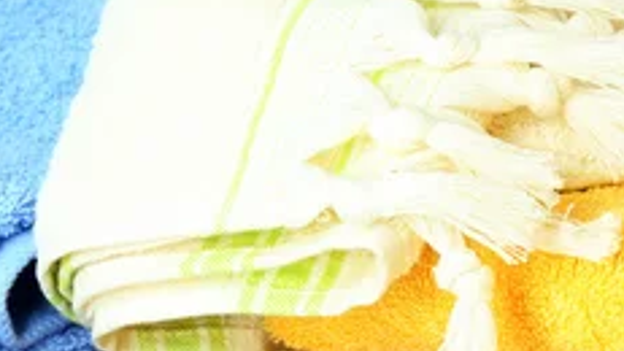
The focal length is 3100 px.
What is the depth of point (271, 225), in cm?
122.5
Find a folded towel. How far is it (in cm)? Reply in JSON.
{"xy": [368, 90], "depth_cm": 123.1}
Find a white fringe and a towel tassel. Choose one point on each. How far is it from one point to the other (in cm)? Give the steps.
White fringe: at (547, 66), depth ~ 123.3 cm
Towel tassel: at (447, 206), depth ~ 119.1 cm
Gap in the image plane ~ 6.8 cm
Depth gap = 123.3 - 119.1 = 4.2 cm
Straight-line distance = sqrt(gap in the image plane**2 + depth gap**2) = sqrt(6.8**2 + 4.2**2) = 8.0 cm
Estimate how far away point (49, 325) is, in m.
1.326
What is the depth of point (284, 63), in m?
1.263
